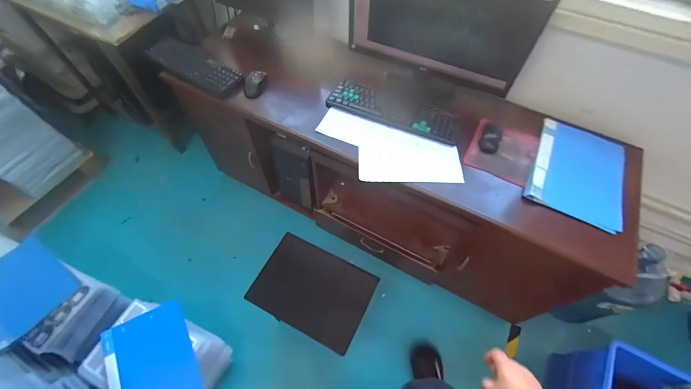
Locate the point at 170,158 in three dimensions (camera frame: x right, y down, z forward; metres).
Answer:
(-1.016, -0.207, 1.841)

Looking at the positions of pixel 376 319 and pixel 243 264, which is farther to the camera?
pixel 243 264

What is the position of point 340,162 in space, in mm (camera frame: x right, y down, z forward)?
(-16, -98, 965)

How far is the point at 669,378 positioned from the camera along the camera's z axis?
2.771ft

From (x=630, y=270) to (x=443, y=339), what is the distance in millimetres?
694

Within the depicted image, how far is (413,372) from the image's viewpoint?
1.190 metres

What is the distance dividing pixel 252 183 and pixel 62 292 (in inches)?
30.49

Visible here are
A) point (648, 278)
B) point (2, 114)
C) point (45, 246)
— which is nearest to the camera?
point (648, 278)

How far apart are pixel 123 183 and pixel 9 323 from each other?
2.583 feet

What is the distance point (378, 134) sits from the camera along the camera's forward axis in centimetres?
97.2

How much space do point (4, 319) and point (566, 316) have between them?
1901mm

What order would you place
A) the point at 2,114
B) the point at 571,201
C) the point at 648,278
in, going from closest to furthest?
1. the point at 571,201
2. the point at 648,278
3. the point at 2,114

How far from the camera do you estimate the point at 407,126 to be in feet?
3.231

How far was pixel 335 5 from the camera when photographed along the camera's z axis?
3.309 feet

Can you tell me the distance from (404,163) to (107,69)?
134.7 cm

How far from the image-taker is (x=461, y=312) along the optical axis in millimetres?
1273

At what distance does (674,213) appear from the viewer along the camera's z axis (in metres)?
1.112

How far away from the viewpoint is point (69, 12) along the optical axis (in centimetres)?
114.9

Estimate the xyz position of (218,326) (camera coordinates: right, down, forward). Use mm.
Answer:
(-507, 524, 1264)

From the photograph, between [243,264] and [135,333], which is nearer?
[135,333]

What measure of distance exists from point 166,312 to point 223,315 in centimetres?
26.6

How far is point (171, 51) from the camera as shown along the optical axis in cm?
111.2

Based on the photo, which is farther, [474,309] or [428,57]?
[474,309]
